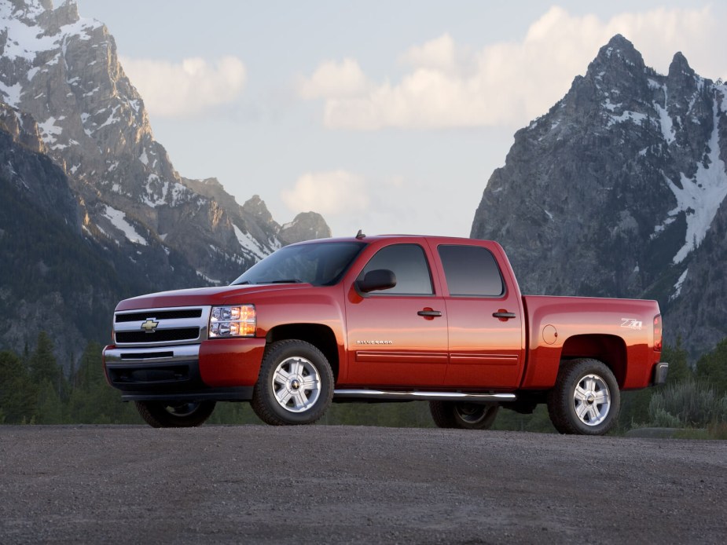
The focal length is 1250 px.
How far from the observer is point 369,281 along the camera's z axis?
12602 mm

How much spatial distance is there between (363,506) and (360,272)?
5406 millimetres

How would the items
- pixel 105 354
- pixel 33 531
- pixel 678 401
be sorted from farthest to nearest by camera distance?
pixel 678 401 → pixel 105 354 → pixel 33 531

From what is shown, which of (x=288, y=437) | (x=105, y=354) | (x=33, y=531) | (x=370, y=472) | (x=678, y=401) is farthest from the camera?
(x=678, y=401)

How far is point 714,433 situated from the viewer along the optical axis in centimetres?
1770

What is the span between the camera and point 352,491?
27.2ft

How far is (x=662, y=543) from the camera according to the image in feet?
23.0

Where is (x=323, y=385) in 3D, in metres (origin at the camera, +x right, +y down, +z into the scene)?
(-0.40, 1.13, 12.45)

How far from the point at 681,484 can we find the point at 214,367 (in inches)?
186

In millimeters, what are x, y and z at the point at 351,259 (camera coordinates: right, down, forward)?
(-123, -136, 13125)

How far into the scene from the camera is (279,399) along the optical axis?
40.8 feet

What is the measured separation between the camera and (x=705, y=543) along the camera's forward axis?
702 centimetres

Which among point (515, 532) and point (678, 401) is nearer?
point (515, 532)

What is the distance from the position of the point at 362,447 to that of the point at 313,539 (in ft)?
12.3

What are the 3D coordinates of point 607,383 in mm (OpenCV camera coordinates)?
(2852, 1298, 14633)

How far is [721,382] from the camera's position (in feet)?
234

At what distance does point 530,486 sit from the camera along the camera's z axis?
8.84 meters

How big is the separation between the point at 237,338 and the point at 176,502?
4414mm

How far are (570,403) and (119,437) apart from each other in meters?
5.46

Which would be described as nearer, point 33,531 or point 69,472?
point 33,531

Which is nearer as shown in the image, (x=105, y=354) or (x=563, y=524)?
(x=563, y=524)

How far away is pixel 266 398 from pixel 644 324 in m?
5.09

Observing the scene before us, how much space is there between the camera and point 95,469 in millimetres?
9352
